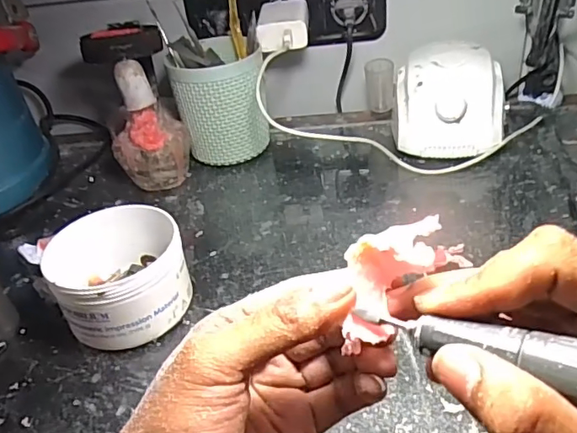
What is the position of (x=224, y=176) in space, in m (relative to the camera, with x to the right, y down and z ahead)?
(-0.066, -0.041, 0.547)

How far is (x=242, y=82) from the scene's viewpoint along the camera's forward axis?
50.9cm

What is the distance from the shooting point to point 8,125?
51.0 centimetres

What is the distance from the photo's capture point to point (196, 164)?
0.570 meters

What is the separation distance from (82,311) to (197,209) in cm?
17.8

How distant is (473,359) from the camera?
16.8 cm

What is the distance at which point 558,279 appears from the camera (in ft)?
0.549

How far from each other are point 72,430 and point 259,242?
198 millimetres

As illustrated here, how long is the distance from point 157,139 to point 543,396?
41.5cm

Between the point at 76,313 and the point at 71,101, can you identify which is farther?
the point at 71,101

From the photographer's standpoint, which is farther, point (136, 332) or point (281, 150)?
point (281, 150)

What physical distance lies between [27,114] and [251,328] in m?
0.452

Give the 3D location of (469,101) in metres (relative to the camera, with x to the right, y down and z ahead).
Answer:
(0.167, -0.106, 0.493)

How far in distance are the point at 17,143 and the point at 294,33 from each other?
29.3cm

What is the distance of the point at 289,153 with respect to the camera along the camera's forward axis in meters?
0.570

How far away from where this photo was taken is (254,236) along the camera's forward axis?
457 mm

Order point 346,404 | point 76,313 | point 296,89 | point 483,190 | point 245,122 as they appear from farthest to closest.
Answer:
1. point 296,89
2. point 245,122
3. point 483,190
4. point 76,313
5. point 346,404

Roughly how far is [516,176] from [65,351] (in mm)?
405

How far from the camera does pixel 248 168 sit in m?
0.555

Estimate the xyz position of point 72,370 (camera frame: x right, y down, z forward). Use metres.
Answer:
(-0.144, 0.102, 0.356)

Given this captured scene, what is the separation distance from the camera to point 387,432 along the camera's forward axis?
296mm

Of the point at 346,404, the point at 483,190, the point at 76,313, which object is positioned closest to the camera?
the point at 346,404

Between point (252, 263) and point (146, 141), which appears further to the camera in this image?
point (146, 141)
